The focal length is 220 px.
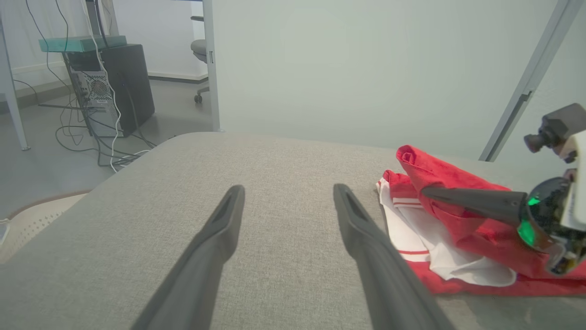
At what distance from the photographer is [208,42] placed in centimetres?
69.6

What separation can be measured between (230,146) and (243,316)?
0.32 m

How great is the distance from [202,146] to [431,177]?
0.38 m

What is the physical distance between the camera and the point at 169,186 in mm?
315

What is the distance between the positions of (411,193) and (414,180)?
38 millimetres

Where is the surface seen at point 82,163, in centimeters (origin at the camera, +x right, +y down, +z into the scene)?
(-106.5, -6.0, 108.3)

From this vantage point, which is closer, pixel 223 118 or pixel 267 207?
pixel 267 207

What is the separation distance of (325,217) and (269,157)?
17.7 cm

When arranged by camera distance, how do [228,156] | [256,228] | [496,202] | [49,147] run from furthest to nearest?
1. [49,147]
2. [228,156]
3. [256,228]
4. [496,202]

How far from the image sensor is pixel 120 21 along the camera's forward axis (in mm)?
2382

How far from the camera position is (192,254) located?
6.6cm

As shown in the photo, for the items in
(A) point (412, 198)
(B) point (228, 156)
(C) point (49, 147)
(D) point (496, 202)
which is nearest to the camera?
(D) point (496, 202)

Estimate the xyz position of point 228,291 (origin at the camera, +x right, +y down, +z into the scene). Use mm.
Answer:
(-58, 103, 196)

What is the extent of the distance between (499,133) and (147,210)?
1.02 meters

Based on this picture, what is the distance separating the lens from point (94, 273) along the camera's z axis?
0.20 meters

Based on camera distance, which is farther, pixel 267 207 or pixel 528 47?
pixel 528 47

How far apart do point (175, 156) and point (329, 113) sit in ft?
1.74

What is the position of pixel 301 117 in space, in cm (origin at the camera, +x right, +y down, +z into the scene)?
(2.8, -20.3, 78.3)

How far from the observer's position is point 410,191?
0.936 ft

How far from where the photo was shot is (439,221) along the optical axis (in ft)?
0.86

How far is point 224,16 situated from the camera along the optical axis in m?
0.66

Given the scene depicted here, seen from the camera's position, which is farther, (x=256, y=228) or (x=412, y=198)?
(x=412, y=198)

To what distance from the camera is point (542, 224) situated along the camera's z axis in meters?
0.16
